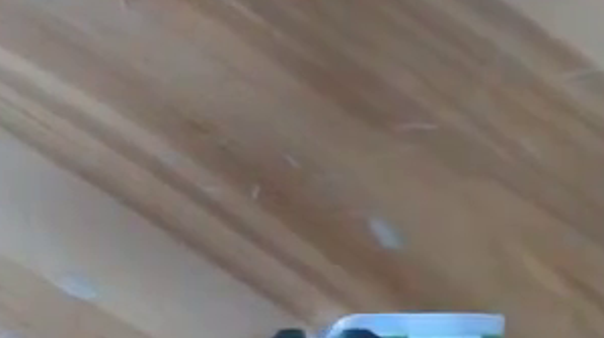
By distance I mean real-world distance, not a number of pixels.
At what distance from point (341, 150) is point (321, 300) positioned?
0.02 meters

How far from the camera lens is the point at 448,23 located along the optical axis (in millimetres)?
107

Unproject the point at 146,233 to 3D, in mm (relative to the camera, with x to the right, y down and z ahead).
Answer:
(-24, 10, 101)

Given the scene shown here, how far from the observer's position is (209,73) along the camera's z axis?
0.10 meters

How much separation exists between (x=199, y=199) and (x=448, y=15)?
48mm

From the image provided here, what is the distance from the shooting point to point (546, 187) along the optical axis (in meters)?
0.11

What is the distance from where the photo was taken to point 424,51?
0.11 metres

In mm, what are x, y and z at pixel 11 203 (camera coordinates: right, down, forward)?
(-44, 5, 98)

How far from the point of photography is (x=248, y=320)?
4.05 inches

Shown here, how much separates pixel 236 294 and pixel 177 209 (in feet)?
0.05

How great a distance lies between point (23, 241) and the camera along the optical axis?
0.10 meters

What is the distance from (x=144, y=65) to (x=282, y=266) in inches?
1.47

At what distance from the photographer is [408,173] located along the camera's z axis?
0.11 m

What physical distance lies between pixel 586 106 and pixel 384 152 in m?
0.03

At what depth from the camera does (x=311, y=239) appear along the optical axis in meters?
0.10

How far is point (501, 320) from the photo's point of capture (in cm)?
10.8

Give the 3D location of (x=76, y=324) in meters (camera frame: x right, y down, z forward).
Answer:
(-0.035, 0.024, 0.099)
